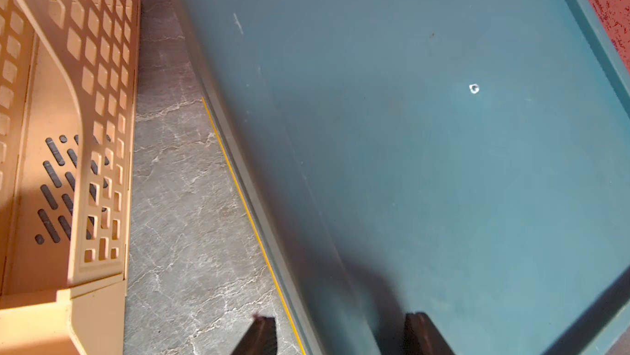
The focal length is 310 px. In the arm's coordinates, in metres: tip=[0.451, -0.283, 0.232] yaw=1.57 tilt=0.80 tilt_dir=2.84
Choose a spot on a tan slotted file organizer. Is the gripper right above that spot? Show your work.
Tan slotted file organizer: pixel (22, 119)
Spot straight below the gripper: (340, 329)
Gap right in the picture ≈ -0.219 m
Gap up in the picture ≈ 0.123 m
Picture right, in the arm's axes = (cos(yaw), sin(yaw)) = (cos(1.57), sin(1.57)) = (0.001, 1.000)
Picture up, in the arm's axes = (-sin(yaw), cos(yaw)) = (-1.000, 0.001)
Move = gap right × picture right + gap up × picture up = -0.219 × (0.001, 1.000) + 0.123 × (-1.000, 0.001) = (-0.123, -0.219) m
New position = tip + move = (0.451, -0.283) + (-0.123, -0.219) = (0.328, -0.502) m
Distance to move = √((-0.123)² + (-0.219)²) = 0.251 m
Lined up (within 0.02 m)? 0.251 ≥ 0.02, so no
